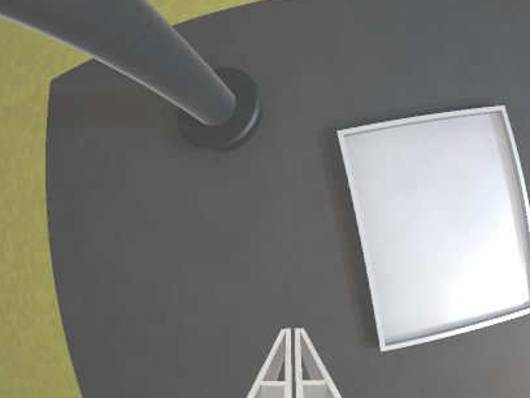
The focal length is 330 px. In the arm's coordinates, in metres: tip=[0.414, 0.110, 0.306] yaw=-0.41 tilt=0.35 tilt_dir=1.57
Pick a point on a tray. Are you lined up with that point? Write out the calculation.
Tray: pixel (442, 224)
Going straight down, the gripper lands at: (325, 263)
Gap right in the picture ≈ 0.114 m
Gap up in the picture ≈ 0.038 m
Picture right, in the arm's axes = (cos(yaw), sin(yaw)) = (cos(-0.41), sin(-0.41)) = (0.917, -0.399)
Picture up, in the arm's axes = (-sin(yaw), cos(yaw)) = (0.399, 0.917)
Move = gap right × picture right + gap up × picture up = 0.114 × (0.917, -0.399) + 0.038 × (0.399, 0.917) = (0.120, -0.011) m
Target = tip + move = (0.414, 0.110) + (0.120, -0.011) = (0.534, 0.099) m
Distance to move = √(0.120² + (-0.011)²) = 0.121 m
Lined up (within 0.02 m)? 0.121 ≥ 0.02, so no
